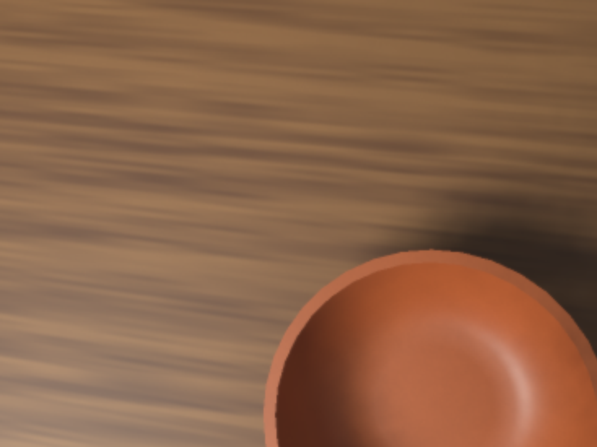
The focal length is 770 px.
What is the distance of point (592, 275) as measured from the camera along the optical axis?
7.92 inches

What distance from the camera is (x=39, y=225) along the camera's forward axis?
23.2 cm

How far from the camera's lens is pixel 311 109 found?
217 millimetres

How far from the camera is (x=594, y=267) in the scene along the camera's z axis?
20.1 cm

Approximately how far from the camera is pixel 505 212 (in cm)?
20.6

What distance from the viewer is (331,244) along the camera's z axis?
215 millimetres

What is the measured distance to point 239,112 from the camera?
0.221 m
